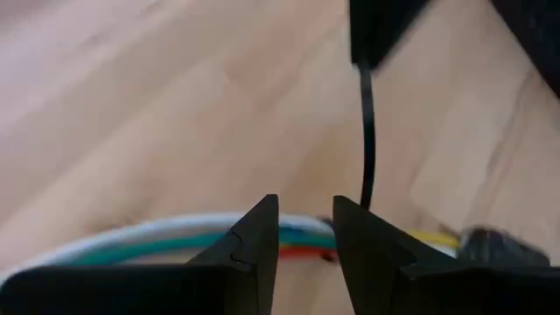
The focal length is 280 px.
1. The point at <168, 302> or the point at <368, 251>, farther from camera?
the point at <368, 251>
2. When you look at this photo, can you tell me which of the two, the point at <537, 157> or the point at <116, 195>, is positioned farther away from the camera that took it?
the point at <537, 157>
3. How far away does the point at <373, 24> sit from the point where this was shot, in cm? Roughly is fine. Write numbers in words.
ten centimetres
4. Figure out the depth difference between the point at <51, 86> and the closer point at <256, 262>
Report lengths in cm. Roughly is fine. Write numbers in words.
ten centimetres
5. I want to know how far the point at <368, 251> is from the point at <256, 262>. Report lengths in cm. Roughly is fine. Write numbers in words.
three centimetres
